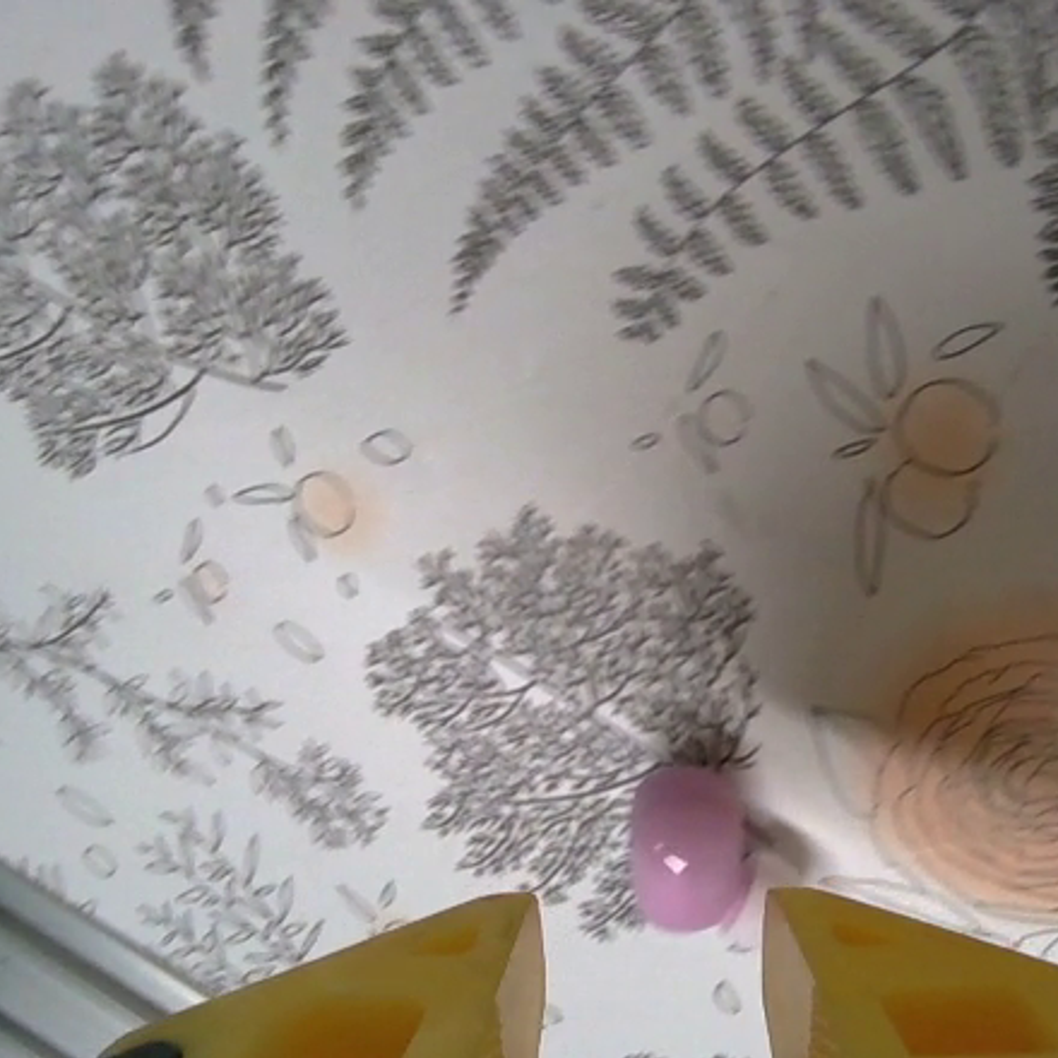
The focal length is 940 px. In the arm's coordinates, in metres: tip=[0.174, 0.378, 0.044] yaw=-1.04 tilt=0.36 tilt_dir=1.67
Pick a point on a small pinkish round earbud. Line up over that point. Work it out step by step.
Small pinkish round earbud: pixel (691, 871)
Where the gripper would land: (717, 806)
Offset right in the image ≈ -0.003 m
Offset up in the image ≈ -0.007 m
Image right, in the arm's axes = (cos(yaw), sin(yaw)) = (cos(-1.04), sin(-1.04)) = (0.506, -0.862)
Image up, in the arm's axes = (-sin(yaw), cos(yaw)) = (0.862, 0.506)
Move = offset right × image right + offset up × image up = -0.003 × (0.506, -0.862) + (-0.007) × (0.862, 0.506) = (-0.008, -0.001) m
Goal = tip + move = (0.174, 0.378) + (-0.008, -0.001) = (0.166, 0.377) m
Length of the move = √((-0.008)² + (-0.001)²) = 0.008 m
Lined up before the move (within 0.02 m)? 0.008 < 0.02, so yes
